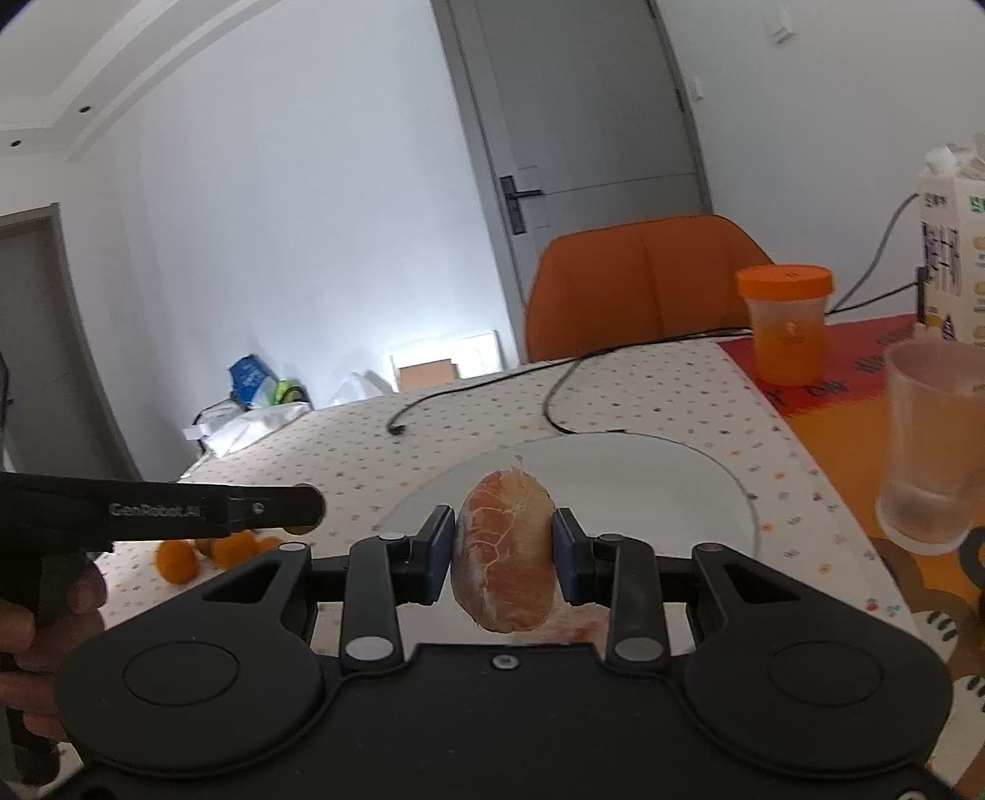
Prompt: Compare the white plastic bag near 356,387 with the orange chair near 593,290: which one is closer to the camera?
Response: The orange chair

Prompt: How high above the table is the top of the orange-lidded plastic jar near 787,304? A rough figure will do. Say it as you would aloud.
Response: Four inches

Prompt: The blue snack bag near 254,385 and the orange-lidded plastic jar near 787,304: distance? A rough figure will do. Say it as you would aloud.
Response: Seventy-nine inches

